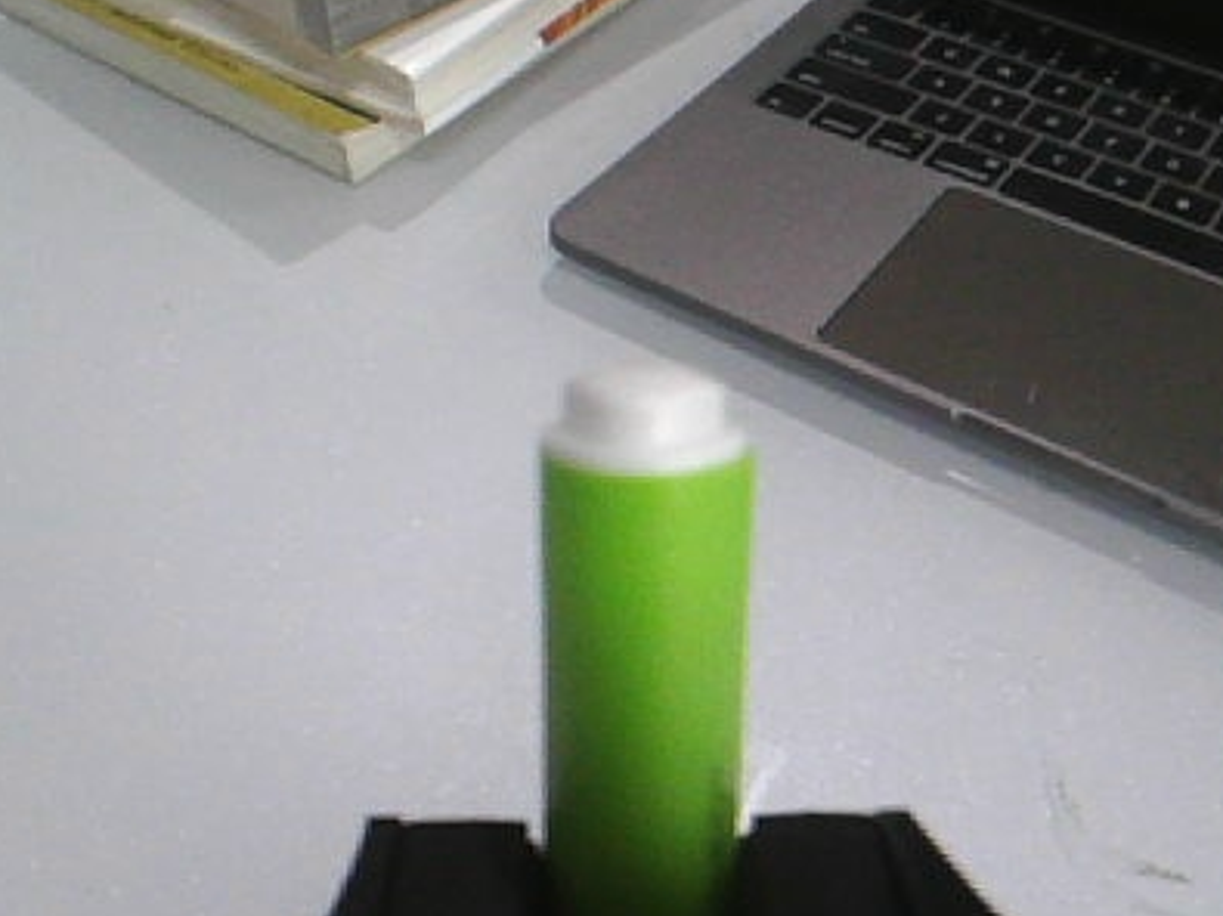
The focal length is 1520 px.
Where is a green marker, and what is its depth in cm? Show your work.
Pixel: (648, 478)
Endpoints: (546, 832), (735, 832)
Apparent size = 735 - 546 = 189 px
True size ~ 1.3 cm
Distance from the camera = focal length * true size / apparent size = 1520 * 1.3 / 189 = 10.5 cm
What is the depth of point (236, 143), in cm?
45.2
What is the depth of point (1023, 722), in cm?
32.1
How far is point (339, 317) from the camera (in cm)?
40.0
